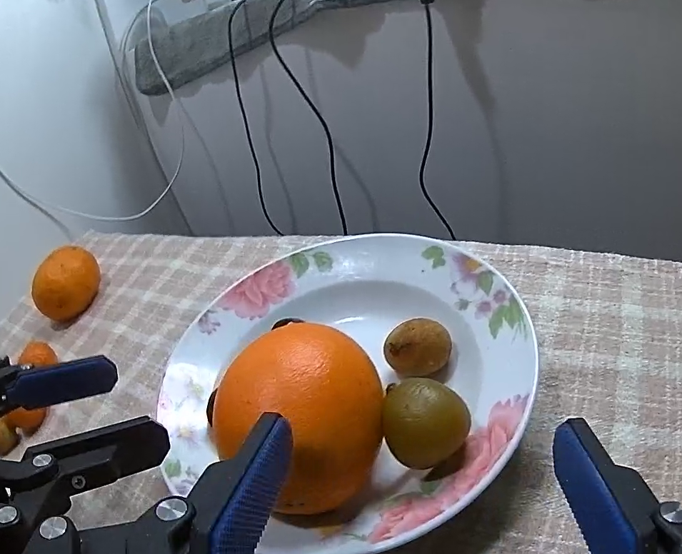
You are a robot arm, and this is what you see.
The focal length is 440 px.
### How far is the greenish-brown fruit at (425, 422) from me, looking through this camera? Round it.
5 inches.

### Determine whether pixel (585, 108) or the smaller brown fruit at (418, 347) is closer to the camera.
The nearer one is the smaller brown fruit at (418, 347).

### Check which of pixel (206, 348) and pixel (656, 381) is farther from the camera.
Pixel (206, 348) is deeper.

### As seen in the photo, which lies farther from the camera: pixel (583, 205) or pixel (478, 499)?
Pixel (583, 205) is farther.

### Is pixel (432, 53) farther from the camera than pixel (558, 263)? (Y/N)
Y

